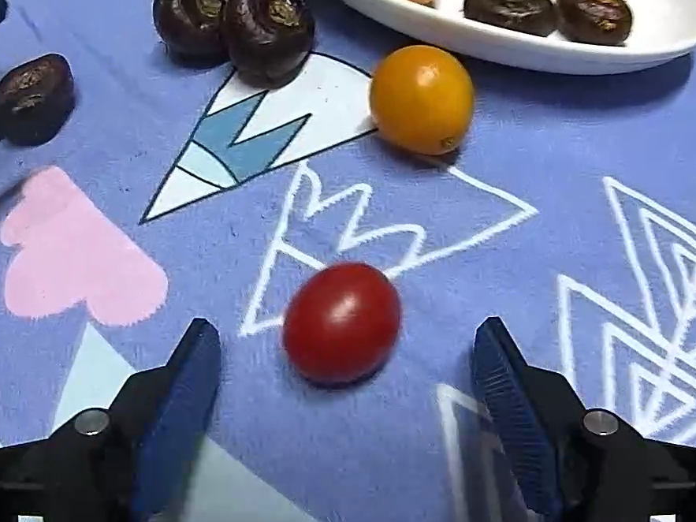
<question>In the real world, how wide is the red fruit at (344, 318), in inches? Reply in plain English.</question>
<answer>The real-world width of the red fruit at (344, 318) is close to 1.1 inches.</answer>
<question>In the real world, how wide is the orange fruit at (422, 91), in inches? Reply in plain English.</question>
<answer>The real-world width of the orange fruit at (422, 91) is close to 1.4 inches.</answer>
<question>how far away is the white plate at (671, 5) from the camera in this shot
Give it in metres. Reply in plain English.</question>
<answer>The distance from the camera to the white plate at (671, 5) is 0.221 metres.</answer>
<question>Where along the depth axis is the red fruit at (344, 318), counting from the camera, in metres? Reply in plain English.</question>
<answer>The range from the camera to the red fruit at (344, 318) is 0.110 metres.</answer>
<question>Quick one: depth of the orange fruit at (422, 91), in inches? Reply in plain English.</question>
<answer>The depth of the orange fruit at (422, 91) is 5.9 inches.</answer>
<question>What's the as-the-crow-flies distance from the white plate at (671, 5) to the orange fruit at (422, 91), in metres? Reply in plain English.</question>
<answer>A string stretched from the white plate at (671, 5) to the orange fruit at (422, 91) would measure 0.196 metres.</answer>
